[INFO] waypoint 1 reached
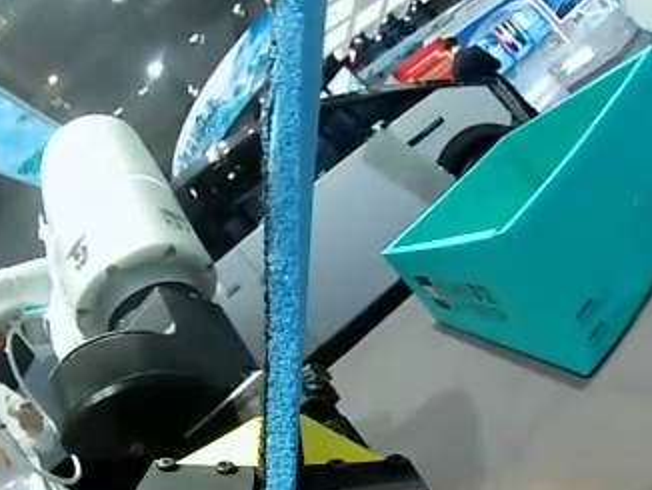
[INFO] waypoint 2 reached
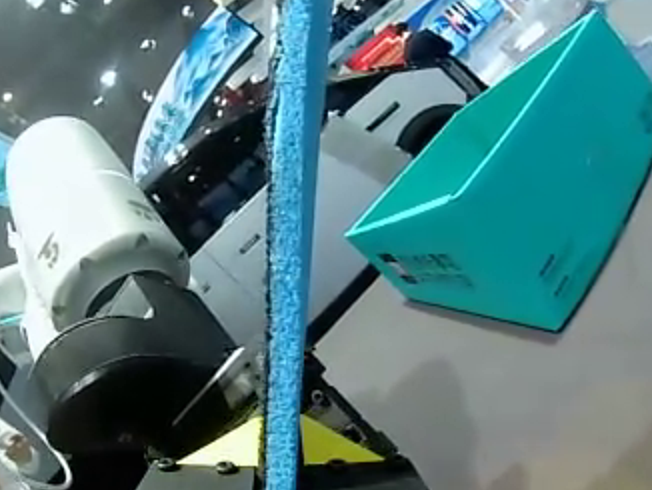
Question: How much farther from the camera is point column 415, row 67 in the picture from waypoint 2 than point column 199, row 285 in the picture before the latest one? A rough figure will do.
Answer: 253 cm

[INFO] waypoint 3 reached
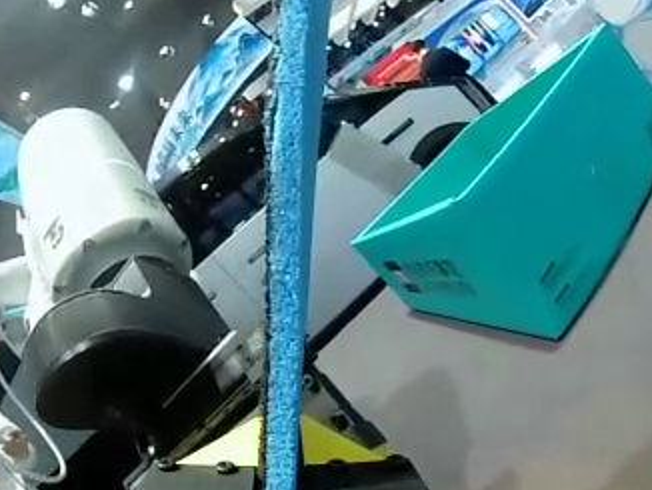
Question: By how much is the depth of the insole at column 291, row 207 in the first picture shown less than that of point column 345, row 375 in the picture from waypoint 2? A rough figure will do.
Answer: 53 cm

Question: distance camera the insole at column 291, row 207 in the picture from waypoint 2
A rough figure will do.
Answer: approximately 7 cm

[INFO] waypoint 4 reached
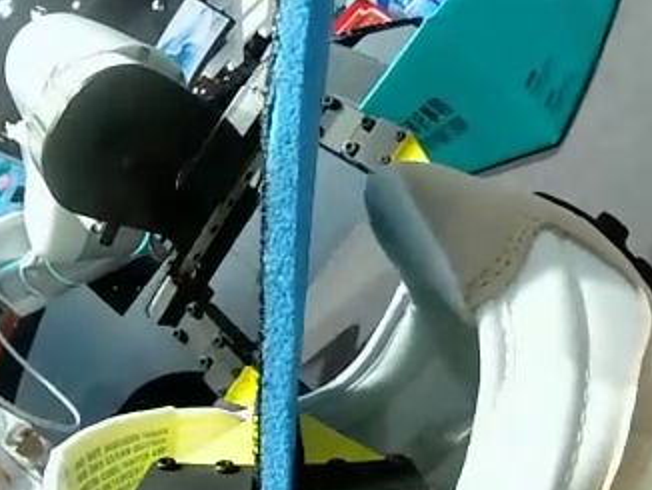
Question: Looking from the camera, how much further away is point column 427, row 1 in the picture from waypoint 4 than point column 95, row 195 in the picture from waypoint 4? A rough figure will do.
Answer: approximately 648 cm

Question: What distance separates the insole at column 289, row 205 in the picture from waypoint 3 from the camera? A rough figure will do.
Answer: approximately 7 cm

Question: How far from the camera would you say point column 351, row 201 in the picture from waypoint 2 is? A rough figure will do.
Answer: approximately 266 cm

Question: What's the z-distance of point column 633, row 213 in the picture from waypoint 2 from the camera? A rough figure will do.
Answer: approximately 31 cm

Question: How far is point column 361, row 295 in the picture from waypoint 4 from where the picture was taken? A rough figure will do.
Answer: approximately 52 cm

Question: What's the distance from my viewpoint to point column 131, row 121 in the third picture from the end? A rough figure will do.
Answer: approximately 679 cm

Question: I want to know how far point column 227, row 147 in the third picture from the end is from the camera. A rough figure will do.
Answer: approximately 261 cm

